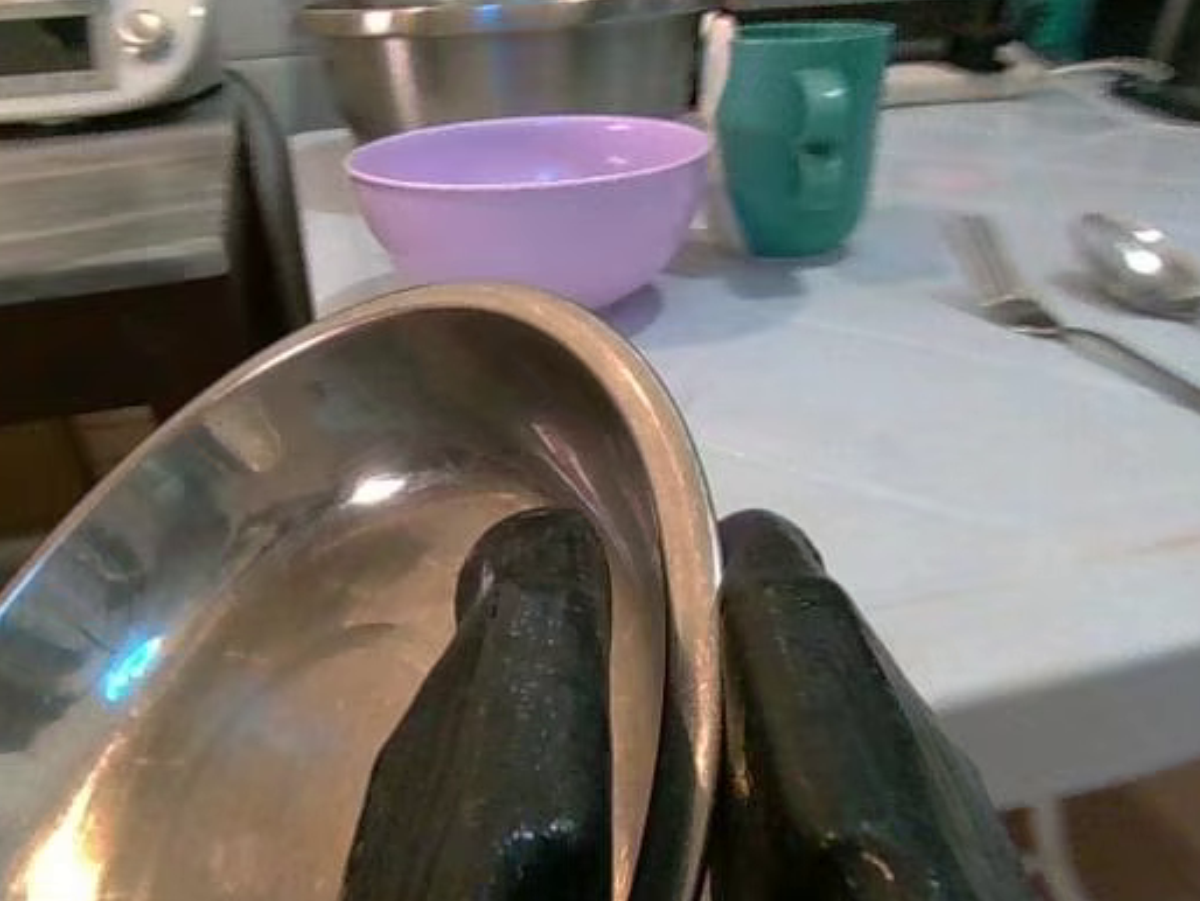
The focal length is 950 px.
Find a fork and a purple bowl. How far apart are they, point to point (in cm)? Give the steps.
Fork: pixel (1007, 299), depth ~ 37.1 cm
Purple bowl: pixel (472, 204), depth ~ 32.1 cm
Gap across the image ~ 20.6 cm
Depth gap = 37.1 - 32.1 = 5.0 cm
Distance = sqrt(gap across the image**2 + depth gap**2) = sqrt(20.6**2 + 5.0**2) = 21.2 cm
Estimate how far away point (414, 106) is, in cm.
56.0
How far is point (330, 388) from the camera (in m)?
0.170
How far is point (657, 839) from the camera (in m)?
0.069
